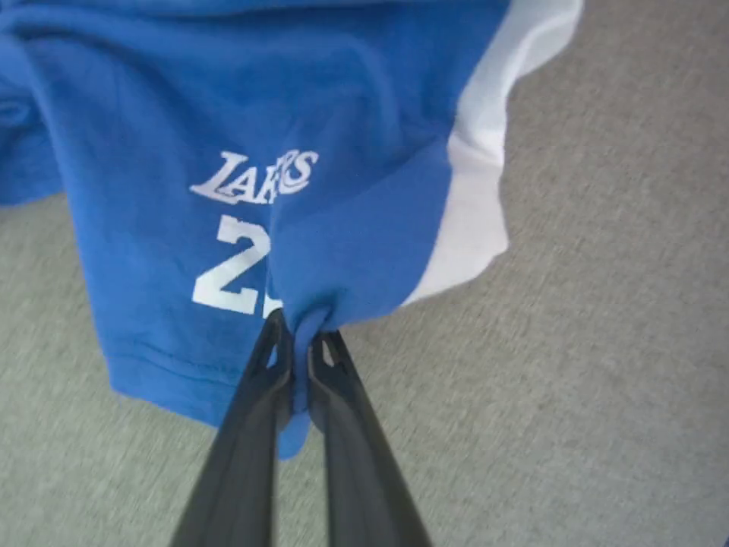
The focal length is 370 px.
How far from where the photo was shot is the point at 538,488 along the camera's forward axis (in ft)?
0.483

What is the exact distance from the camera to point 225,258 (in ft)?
0.397

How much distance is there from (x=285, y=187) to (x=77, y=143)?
0.234 ft

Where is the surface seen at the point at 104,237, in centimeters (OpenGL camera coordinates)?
(-8.6, 1.2, -11.3)

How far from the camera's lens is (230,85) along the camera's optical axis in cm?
12.0

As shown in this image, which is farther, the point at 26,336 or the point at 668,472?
the point at 668,472

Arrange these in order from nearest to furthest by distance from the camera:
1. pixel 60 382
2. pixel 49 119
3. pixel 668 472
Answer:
pixel 49 119
pixel 60 382
pixel 668 472

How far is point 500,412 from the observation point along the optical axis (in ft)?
0.469

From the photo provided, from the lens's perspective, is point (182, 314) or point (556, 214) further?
point (556, 214)

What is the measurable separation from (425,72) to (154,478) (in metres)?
0.177

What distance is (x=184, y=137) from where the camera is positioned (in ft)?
0.389

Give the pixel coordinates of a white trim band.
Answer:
(476, 190)

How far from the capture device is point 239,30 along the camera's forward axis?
0.381 ft

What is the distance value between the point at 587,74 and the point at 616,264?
0.232 feet

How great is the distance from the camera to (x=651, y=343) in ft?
0.498

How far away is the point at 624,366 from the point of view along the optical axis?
0.493 ft

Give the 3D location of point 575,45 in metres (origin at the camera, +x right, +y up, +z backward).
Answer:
(0.078, 0.084, -0.142)

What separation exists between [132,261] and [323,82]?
0.089 meters
